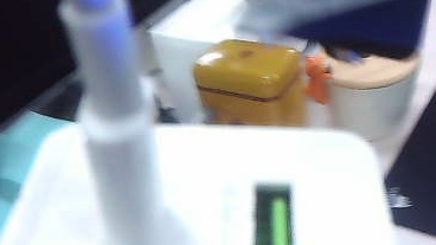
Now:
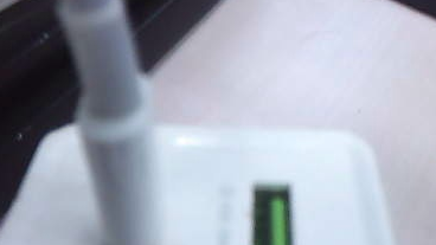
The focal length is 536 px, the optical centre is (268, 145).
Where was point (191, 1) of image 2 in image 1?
out of view
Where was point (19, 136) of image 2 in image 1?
out of view
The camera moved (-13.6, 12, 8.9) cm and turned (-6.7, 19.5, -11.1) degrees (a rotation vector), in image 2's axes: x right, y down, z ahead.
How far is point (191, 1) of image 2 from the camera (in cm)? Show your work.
Same point in image 1: out of view, so can't triangulate
Depth by eye ≈ 28.2 cm
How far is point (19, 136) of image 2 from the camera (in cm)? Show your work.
Same point in image 1: out of view, so can't triangulate
Depth by eye ≈ 19.3 cm
